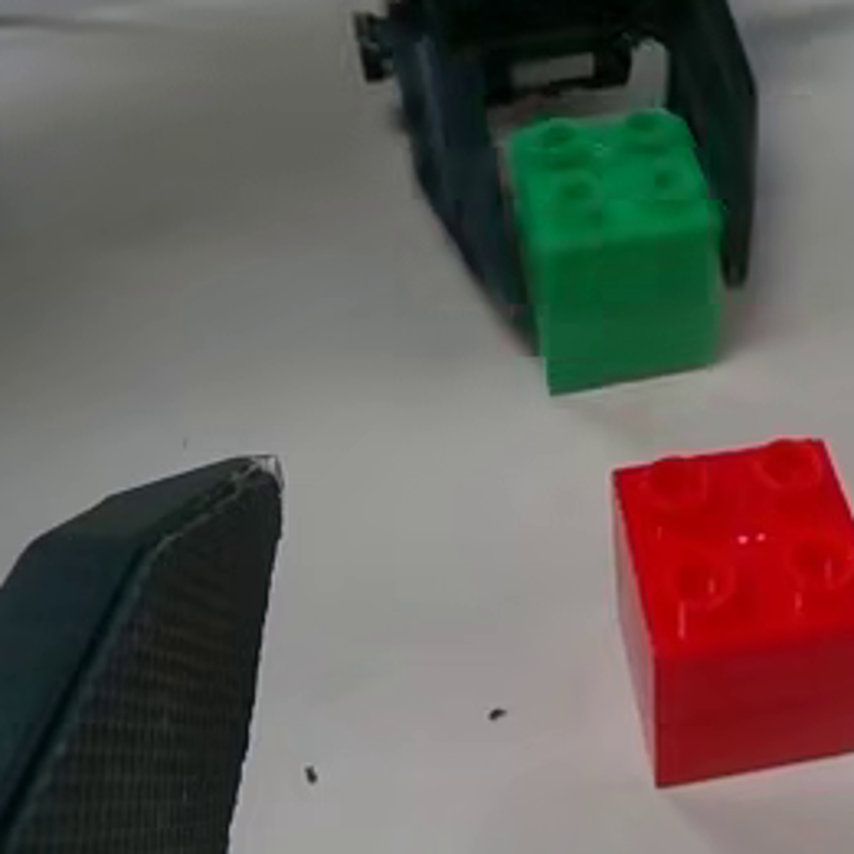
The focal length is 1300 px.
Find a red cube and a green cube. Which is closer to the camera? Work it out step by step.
Red cube: at (750, 603), depth ≈ 16.8 cm
Green cube: at (613, 194), depth ≈ 22.4 cm
Depths: 16.8 < 22.4
Closer: red cube
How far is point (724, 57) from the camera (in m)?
0.259
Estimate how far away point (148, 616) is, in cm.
7.2
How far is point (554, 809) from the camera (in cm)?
18.4
